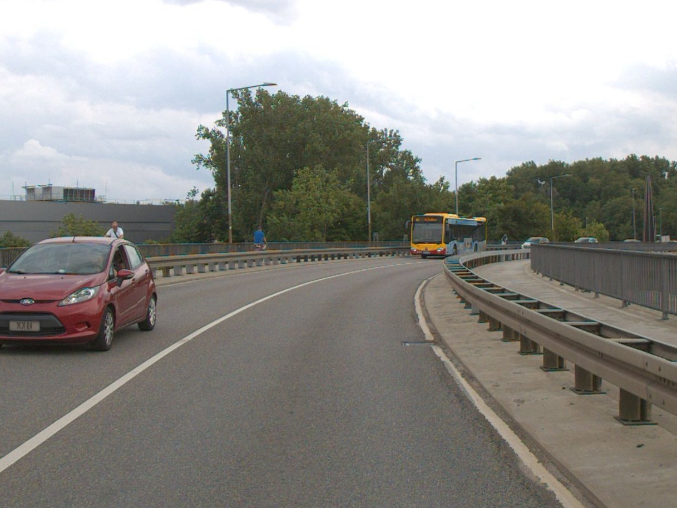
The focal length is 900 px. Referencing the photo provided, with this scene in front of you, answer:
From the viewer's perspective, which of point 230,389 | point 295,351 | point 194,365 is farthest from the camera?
point 295,351

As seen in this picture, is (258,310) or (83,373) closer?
(83,373)

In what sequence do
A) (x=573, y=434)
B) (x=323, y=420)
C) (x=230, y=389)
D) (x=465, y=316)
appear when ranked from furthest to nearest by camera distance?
1. (x=465, y=316)
2. (x=230, y=389)
3. (x=323, y=420)
4. (x=573, y=434)

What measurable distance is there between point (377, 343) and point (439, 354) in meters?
1.50

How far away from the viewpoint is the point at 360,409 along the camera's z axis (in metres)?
7.94

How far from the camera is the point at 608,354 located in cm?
706

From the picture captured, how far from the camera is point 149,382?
9.09 meters

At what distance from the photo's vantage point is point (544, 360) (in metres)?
10.1

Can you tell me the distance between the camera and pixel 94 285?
12005mm

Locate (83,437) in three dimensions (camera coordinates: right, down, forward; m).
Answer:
(-1.86, 1.28, 6.53)

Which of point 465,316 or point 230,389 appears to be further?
point 465,316

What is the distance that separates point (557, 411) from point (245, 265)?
31.0 meters

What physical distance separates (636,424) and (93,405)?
4.43 meters

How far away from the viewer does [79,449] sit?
244 inches

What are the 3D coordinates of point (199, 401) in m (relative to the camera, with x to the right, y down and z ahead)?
(-1.27, 1.28, 8.17)

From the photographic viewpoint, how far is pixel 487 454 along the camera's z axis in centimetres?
645

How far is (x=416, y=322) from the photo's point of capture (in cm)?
1582

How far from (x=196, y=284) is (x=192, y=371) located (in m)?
16.6

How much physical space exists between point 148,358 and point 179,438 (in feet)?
14.0

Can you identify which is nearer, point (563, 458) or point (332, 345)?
point (563, 458)

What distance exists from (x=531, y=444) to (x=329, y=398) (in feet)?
7.59

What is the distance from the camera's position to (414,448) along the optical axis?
6.55m

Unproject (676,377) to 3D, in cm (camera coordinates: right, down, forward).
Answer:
(214, 74, 577)
